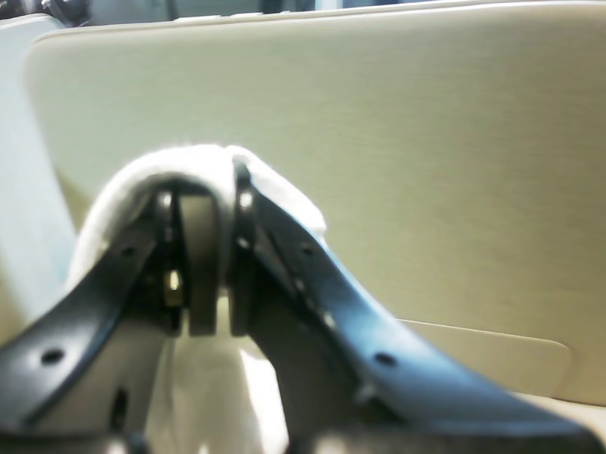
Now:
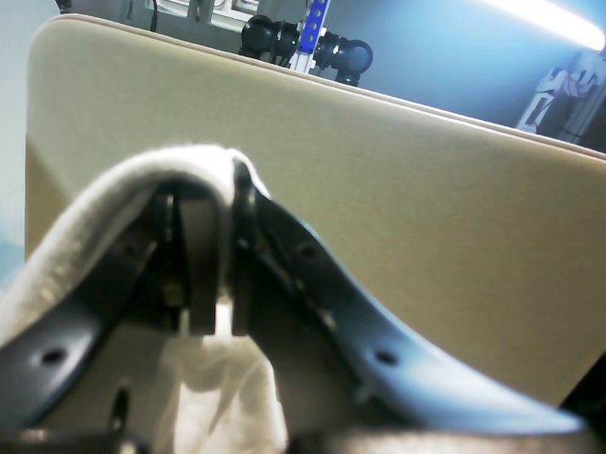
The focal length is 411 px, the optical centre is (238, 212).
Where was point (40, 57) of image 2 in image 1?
[32, 84]
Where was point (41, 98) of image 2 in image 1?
[46, 123]
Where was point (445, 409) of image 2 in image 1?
on the gripper
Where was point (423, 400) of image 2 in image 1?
on the gripper
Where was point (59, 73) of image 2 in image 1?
[52, 93]
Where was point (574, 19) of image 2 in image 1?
out of view
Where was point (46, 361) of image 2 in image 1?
on the gripper
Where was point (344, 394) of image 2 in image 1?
on the gripper
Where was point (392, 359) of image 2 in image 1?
on the gripper
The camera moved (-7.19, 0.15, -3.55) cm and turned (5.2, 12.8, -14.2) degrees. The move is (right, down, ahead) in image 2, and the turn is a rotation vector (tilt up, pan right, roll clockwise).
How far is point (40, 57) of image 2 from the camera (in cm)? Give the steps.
Match in image 1: (32, 84)
Lens distortion: small
With the camera's turn undone = (32, 84) rotated by (-5.2, -12.8, 14.2) degrees = (-49, 45)
Shift in x = -49 - 40 = -89 px
Pixels from centre = -49 - 238 = -287 px
Depth = (focal length · move right - pixels from centre · move ahead) / shift = (411 · (-7.19) - (-287) · (-3.55)) / (-89) = (-2955.09 - 1018.85) / (-89) = -3973.94 / (-89) = 44.7 cm
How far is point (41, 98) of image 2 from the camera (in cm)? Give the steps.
Match in image 1: (46, 123)
Lens distortion: small
With the camera's turn undone = (46, 123) rotated by (-5.2, -12.8, 14.2) degrees = (-46, 91)
Shift in x = -46 - 41 = -87 px
Pixels from centre = -46 - 238 = -284 px
Depth = (focal length · move right - pixels from centre · move ahead) / shift = (411 · (-7.19) - (-284) · (-3.55)) / (-87) = (-2955.09 - 1008.2) / (-87) = -3963.29 / (-87) = 45.6 cm
